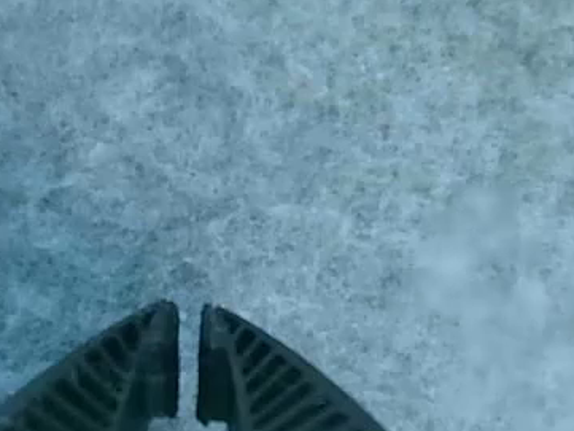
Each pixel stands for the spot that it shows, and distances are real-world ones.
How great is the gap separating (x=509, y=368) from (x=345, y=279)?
0.035 m

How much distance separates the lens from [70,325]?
5.24 inches

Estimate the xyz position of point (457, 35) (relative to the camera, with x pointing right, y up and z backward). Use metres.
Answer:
(0.035, 0.037, -0.150)

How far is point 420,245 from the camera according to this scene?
14.3cm

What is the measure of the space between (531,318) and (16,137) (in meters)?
0.106

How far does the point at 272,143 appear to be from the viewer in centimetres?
14.2

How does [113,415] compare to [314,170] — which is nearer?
[113,415]

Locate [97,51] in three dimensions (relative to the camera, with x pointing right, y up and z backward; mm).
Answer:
(-38, 33, -140)

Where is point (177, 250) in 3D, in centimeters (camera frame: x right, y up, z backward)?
(-2.1, -0.7, -13.7)

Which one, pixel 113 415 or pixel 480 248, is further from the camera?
pixel 480 248

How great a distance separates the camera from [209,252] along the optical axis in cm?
13.8

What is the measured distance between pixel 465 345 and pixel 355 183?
0.037m

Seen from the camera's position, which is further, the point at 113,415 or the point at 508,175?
the point at 508,175

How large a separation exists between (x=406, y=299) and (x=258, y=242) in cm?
3.1

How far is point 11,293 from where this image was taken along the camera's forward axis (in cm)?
13.2

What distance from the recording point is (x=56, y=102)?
0.138 meters

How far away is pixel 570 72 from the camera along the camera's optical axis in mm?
151

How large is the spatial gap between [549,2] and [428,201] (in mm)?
50

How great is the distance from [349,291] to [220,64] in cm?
5.2

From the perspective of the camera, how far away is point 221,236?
0.455 feet

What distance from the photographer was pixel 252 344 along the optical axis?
11.3 cm
